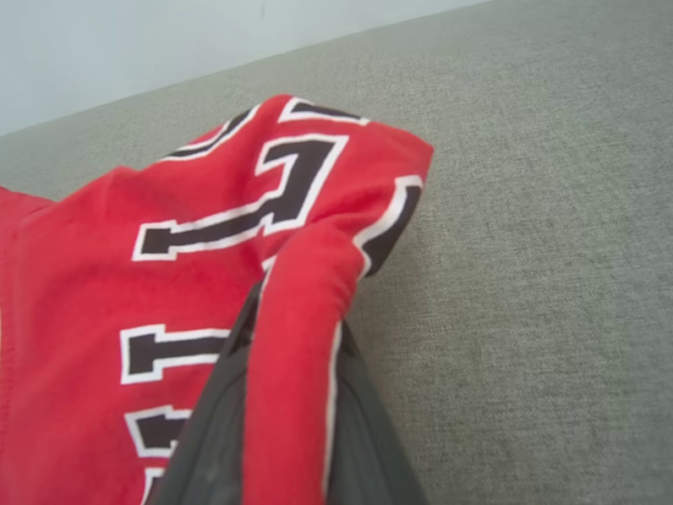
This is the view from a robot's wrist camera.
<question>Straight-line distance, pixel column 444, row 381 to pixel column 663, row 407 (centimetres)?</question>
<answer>5.4</answer>
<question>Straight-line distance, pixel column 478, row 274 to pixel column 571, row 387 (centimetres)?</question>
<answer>4.4</answer>
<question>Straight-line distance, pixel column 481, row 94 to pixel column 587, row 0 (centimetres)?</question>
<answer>12.0</answer>
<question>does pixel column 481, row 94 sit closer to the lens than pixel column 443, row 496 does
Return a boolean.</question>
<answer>false</answer>
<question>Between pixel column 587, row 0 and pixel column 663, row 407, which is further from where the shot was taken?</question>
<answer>pixel column 587, row 0</answer>
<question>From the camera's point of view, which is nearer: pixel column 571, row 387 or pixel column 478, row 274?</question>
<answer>pixel column 571, row 387</answer>
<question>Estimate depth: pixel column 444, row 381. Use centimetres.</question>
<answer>12.1</answer>
